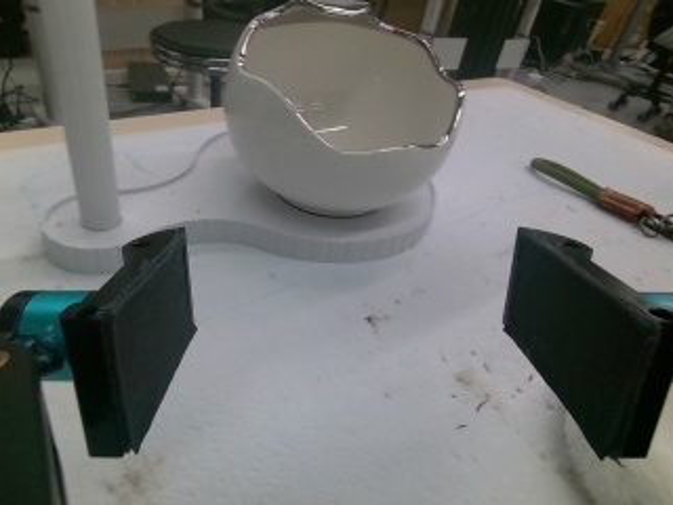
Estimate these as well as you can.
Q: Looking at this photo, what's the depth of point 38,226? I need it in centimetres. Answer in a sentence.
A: Measured from the camera, point 38,226 is 24.4 cm away.
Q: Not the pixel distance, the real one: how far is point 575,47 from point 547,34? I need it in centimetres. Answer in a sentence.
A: Point 547,34 lies at a distance from point 575,47 of about 30.4 cm.
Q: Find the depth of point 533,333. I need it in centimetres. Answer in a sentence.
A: Measured from the camera, point 533,333 is 10.1 cm away.
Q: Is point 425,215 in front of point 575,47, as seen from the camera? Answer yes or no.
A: yes
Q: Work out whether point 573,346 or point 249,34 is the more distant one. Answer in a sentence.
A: In terms of distance to the camera, between point 573,346 and point 249,34 the larger belongs to point 249,34.
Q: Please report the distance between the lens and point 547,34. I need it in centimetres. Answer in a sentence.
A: Point 547,34 sits 343.1 cm from the camera.
